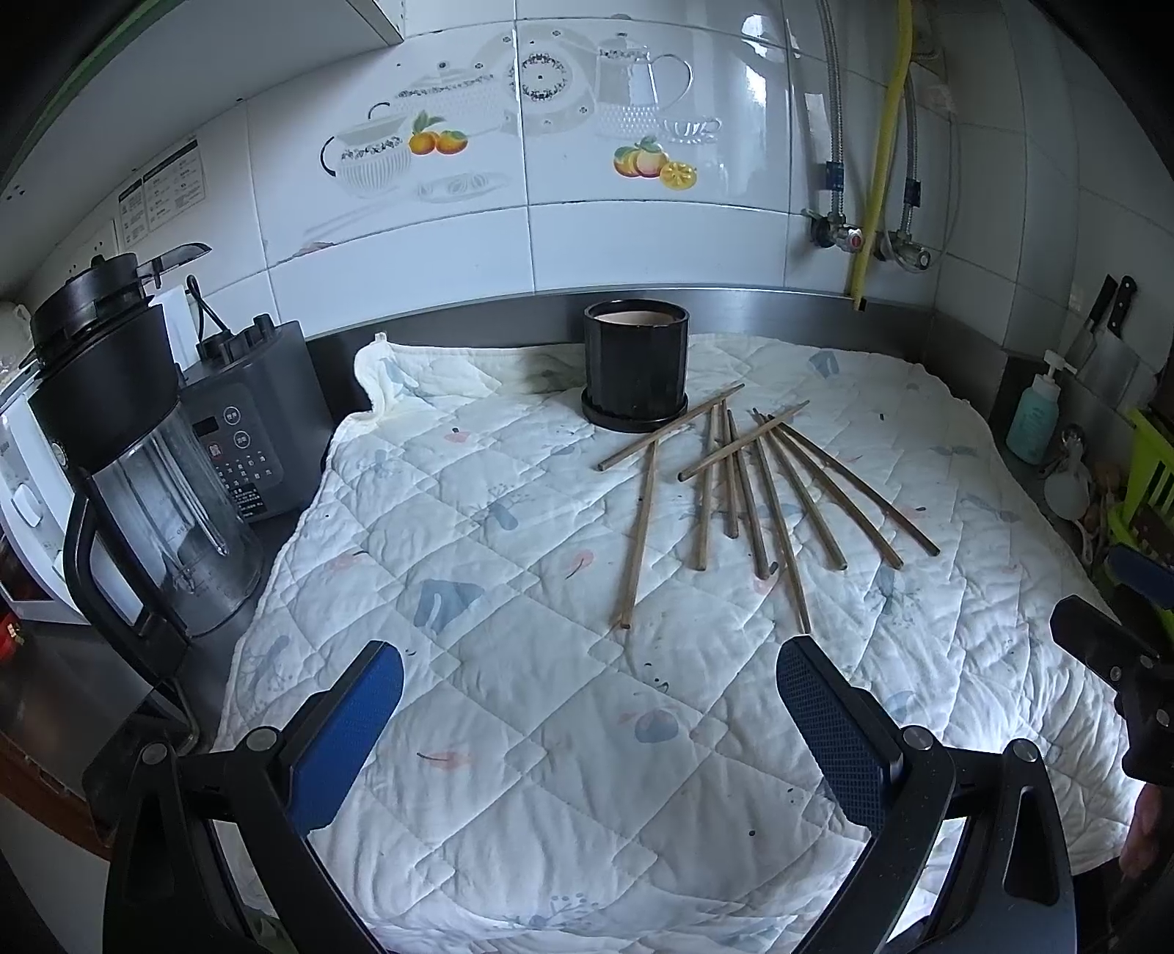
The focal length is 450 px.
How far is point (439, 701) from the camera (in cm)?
23.1
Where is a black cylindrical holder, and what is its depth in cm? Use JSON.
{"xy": [637, 339], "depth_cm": 38.5}
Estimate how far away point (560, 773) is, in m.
0.200
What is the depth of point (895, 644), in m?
0.236
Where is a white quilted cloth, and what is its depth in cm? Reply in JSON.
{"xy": [569, 783], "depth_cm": 19.5}
